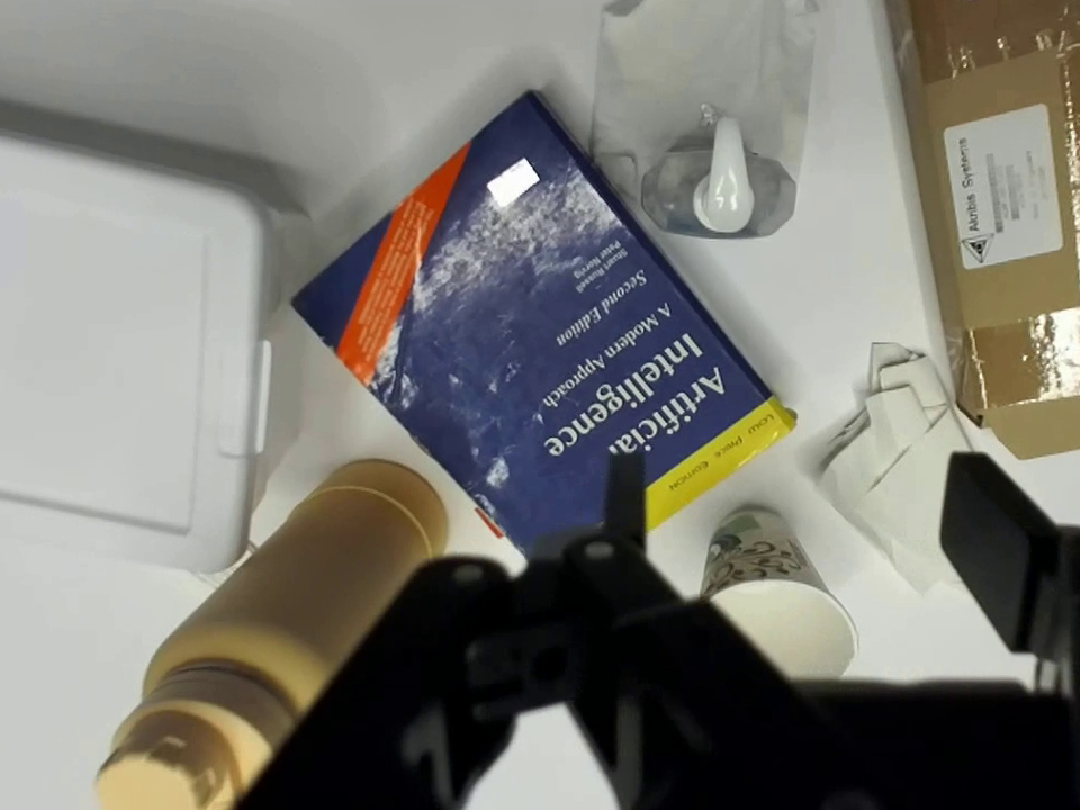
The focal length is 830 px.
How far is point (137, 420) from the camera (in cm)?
40.6
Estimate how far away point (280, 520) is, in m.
0.545
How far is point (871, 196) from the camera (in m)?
0.480
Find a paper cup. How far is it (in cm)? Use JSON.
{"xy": [777, 609], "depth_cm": 45.1}
